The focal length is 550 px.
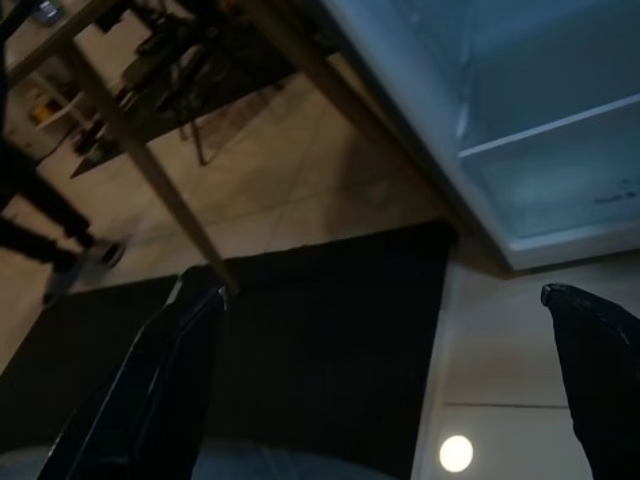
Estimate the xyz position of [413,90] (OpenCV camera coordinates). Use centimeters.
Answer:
(12.4, -19.6, 70.1)

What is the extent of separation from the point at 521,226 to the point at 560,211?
6.6 centimetres

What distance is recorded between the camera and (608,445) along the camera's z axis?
8.5 cm

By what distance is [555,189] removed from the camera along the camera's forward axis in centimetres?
75.4

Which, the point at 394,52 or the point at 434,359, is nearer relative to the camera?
the point at 394,52

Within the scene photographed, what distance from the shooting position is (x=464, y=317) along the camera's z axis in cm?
91.5

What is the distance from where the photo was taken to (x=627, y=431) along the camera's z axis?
0.08 metres

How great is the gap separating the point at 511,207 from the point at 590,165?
138 millimetres

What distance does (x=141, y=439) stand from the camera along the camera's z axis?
7.2cm

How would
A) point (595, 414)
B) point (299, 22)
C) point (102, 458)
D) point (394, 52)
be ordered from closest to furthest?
point (102, 458)
point (595, 414)
point (394, 52)
point (299, 22)

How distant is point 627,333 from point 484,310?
0.85 metres

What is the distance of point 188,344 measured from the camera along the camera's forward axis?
0.296 feet

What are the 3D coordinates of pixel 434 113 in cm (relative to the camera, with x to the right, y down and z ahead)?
(15.7, -17.3, 73.3)

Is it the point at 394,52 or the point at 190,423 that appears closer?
the point at 190,423

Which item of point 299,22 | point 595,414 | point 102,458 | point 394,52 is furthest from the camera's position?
point 299,22

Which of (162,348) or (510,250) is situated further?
(510,250)

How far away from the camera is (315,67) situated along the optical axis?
92.4 centimetres

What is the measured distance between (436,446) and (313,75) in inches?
24.73

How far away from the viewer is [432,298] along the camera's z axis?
3.196ft

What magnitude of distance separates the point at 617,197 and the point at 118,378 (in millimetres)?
774

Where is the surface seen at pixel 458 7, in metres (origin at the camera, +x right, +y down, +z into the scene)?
(0.210, -0.352, 0.798)

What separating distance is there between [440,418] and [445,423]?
1.1 cm

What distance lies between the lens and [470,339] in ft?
2.90
